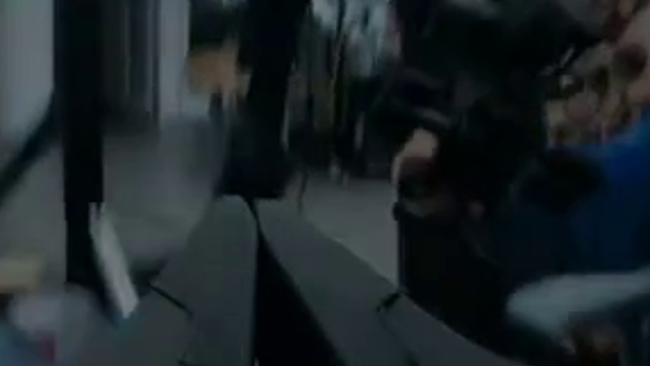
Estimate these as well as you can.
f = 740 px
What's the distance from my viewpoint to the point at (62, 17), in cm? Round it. ~76 cm
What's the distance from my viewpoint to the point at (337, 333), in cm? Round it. ~7 cm
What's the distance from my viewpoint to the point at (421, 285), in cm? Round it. ~277 cm
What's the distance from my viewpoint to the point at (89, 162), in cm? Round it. ~80 cm
